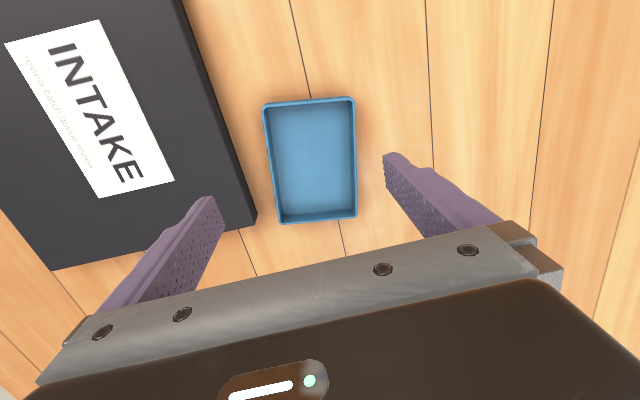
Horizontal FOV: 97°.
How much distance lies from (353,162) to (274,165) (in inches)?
3.34

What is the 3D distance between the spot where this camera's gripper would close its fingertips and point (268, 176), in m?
0.139

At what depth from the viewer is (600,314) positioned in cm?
44.5

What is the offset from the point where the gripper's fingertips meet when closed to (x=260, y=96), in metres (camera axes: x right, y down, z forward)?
(-0.047, -0.097, 0.095)

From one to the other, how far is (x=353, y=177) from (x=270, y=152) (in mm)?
92

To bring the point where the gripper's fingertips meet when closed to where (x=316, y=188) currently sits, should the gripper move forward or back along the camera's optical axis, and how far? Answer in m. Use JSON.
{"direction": "forward", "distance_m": 0.137}

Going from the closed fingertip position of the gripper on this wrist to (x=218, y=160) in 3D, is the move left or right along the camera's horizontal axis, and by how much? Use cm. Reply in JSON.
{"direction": "left", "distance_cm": 8.7}

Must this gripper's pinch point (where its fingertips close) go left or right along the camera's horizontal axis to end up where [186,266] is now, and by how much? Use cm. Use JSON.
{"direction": "left", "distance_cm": 5.0}

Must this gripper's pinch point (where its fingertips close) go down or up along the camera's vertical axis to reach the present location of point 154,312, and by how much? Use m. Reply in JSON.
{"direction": "down", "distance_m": 0.034}

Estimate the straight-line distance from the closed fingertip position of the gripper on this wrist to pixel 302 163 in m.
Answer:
0.128

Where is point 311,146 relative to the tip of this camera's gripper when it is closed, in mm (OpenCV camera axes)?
(3, -52, 116)

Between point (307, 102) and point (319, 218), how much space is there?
0.412 ft

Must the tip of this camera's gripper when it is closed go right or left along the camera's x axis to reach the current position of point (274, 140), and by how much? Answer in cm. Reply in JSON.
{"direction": "left", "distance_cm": 3.5}

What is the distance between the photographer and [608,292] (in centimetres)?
42.6

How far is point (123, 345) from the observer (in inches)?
2.55

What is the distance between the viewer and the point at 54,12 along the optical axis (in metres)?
0.220

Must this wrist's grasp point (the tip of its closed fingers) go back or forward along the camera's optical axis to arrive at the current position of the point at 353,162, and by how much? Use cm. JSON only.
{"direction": "forward", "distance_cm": 11.0}

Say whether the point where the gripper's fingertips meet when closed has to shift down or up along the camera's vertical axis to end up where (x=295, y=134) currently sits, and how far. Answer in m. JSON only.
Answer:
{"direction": "up", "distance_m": 0.063}

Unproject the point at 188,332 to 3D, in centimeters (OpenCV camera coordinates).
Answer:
(-3.0, 3.0, 6.4)

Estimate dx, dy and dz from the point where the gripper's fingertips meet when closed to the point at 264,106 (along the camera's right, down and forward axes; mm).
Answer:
(-40, -82, 78)
